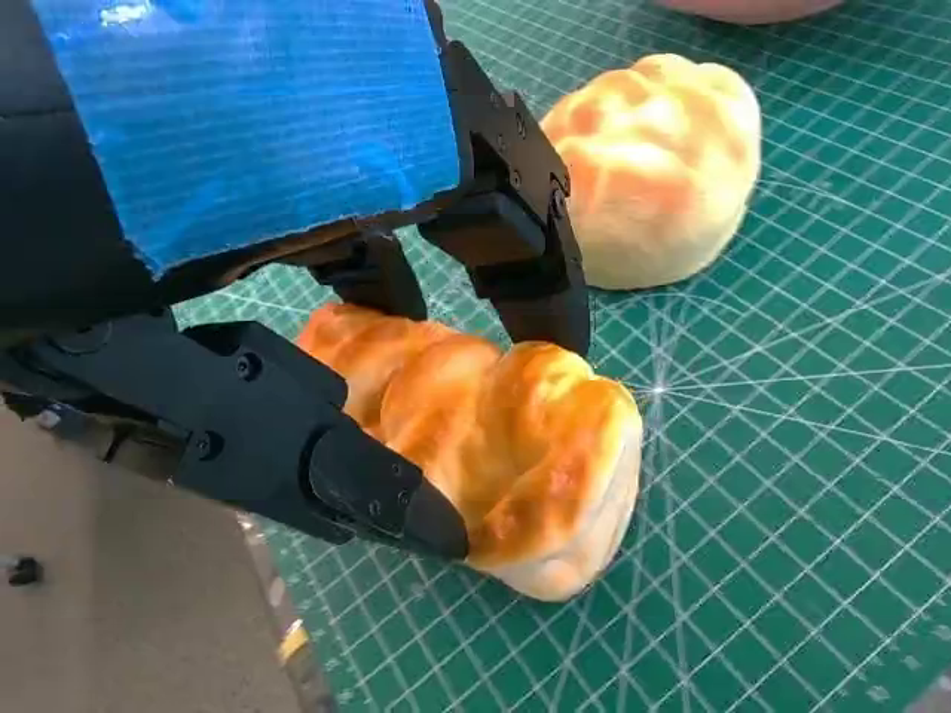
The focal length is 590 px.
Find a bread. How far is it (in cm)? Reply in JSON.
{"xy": [656, 140], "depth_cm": 16.6}
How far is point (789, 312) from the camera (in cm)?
17.4
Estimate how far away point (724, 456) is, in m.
0.16
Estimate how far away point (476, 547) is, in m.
0.12
